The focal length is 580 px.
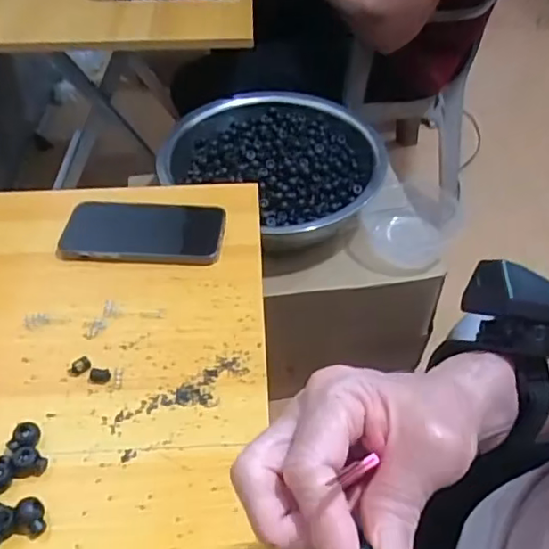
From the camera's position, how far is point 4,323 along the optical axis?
480 mm

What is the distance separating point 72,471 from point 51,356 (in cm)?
10.4

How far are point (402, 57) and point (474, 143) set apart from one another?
0.51 meters

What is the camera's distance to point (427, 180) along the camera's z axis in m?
1.50

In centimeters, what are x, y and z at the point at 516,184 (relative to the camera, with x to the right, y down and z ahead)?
(63.5, -23.7, 152.7)

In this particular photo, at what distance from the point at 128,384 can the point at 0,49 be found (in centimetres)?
67.8

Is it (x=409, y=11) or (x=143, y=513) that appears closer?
(x=143, y=513)

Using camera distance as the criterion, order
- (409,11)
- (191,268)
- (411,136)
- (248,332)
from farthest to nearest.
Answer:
(411,136) → (409,11) → (191,268) → (248,332)

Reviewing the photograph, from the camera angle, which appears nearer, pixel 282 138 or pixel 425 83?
pixel 282 138

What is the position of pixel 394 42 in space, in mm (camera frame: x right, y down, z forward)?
(182, -353, 885)

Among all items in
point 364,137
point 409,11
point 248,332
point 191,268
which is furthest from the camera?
point 364,137

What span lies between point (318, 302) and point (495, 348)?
0.50m

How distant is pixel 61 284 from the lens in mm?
513

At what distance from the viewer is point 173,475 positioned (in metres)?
0.39

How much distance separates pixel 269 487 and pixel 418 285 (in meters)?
0.63

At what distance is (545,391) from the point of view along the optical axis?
0.32 metres

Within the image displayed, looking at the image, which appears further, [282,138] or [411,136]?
[411,136]

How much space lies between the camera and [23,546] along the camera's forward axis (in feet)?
1.17

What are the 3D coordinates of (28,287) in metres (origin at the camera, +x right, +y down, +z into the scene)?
(-0.216, 0.011, 0.511)

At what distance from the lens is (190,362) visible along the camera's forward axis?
45.4 cm

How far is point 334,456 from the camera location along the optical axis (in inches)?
8.46

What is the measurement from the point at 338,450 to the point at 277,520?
0.111 feet

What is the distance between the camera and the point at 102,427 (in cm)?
41.3
